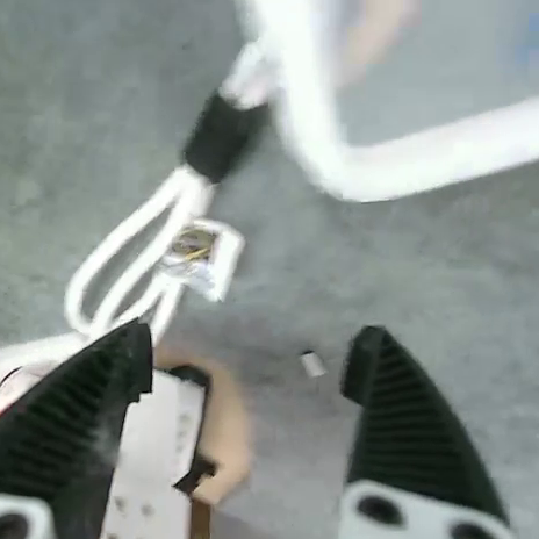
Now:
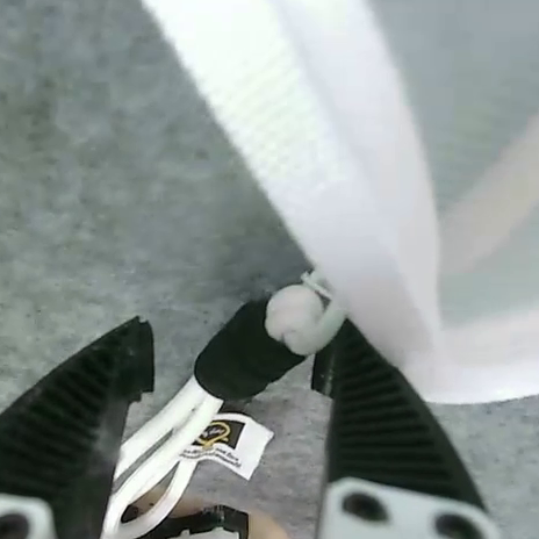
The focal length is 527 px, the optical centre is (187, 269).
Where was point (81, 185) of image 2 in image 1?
out of view
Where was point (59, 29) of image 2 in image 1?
out of view
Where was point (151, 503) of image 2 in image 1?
hidden
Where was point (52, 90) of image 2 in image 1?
out of view
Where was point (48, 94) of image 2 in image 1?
out of view
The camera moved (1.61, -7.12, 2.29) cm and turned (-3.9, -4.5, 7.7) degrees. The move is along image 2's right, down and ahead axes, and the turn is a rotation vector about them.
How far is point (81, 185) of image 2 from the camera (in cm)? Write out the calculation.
Same point in image 1: out of view, so can't triangulate
Estimated depth ≈ 11.5 cm
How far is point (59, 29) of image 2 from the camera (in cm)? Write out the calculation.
Same point in image 1: out of view, so can't triangulate
Estimated depth ≈ 9.5 cm
